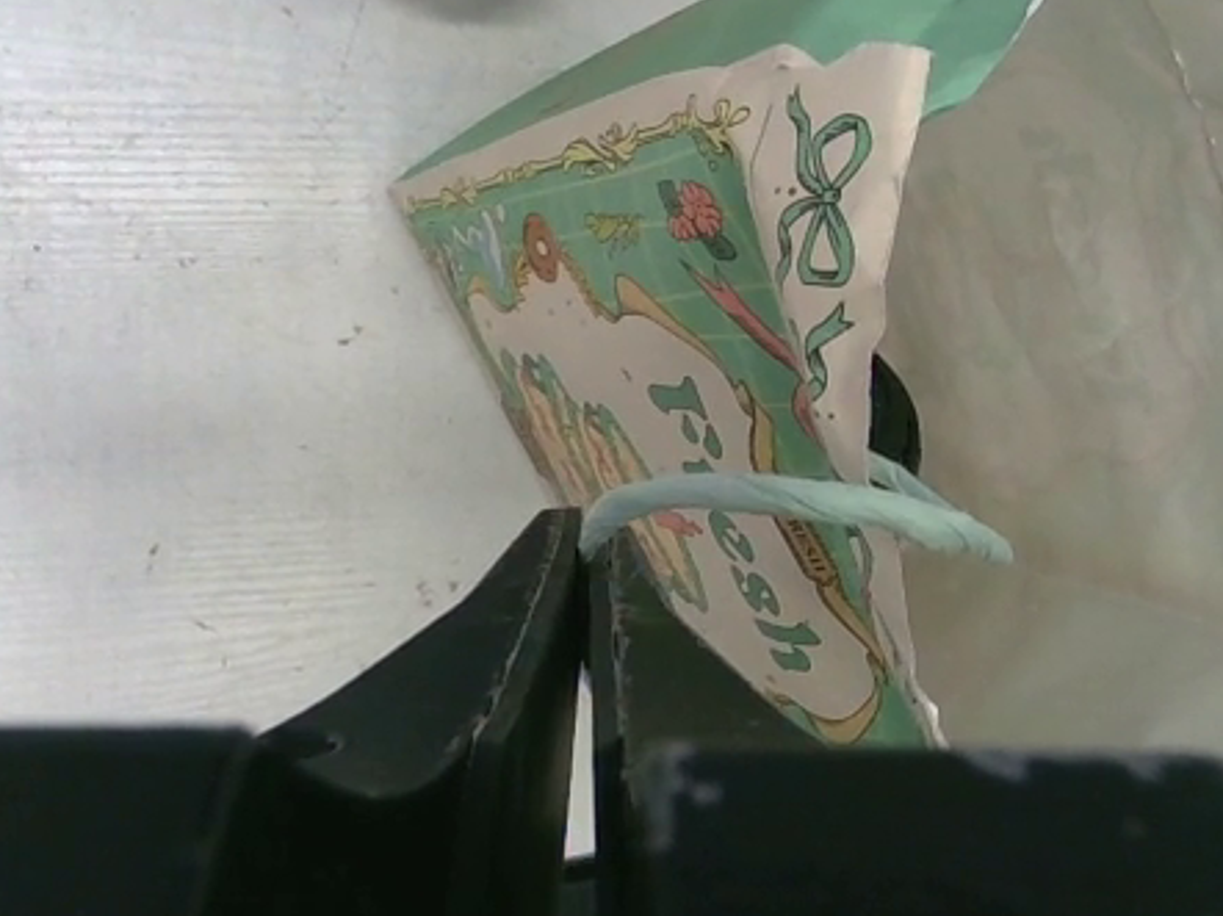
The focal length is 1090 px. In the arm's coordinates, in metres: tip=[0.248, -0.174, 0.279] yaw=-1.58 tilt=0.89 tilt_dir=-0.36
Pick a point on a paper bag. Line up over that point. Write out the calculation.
Paper bag: pixel (1080, 139)
Spot straight below the gripper: (332, 417)
Gap right in the picture ≈ 0.163 m
Gap up in the picture ≈ 0.080 m
Picture right, in the arm's axes = (cos(yaw), sin(yaw)) = (cos(-1.58), sin(-1.58)) = (-0.009, -1.000)
Picture up, in the arm's axes = (-sin(yaw), cos(yaw)) = (1.000, -0.009)
Move = gap right × picture right + gap up × picture up = 0.163 × (-0.009, -1.000) + 0.080 × (1.000, -0.009) = (0.079, -0.164) m
Target = tip + move = (0.248, -0.174) + (0.079, -0.164) = (0.327, -0.338) m
Distance to move = √(0.079² + (-0.164)²) = 0.182 m
Lined up before moving (within 0.02 m)? 0.182 ≥ 0.02, so no
